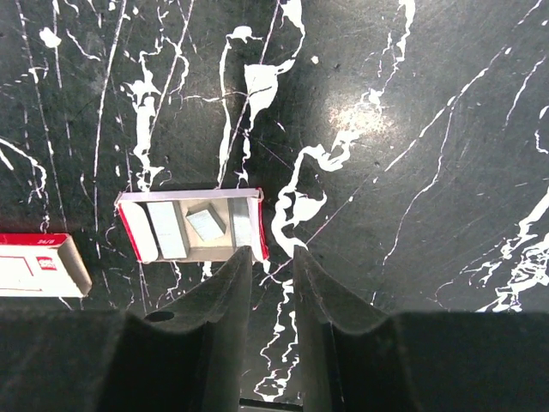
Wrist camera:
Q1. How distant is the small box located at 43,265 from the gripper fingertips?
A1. around 125 mm

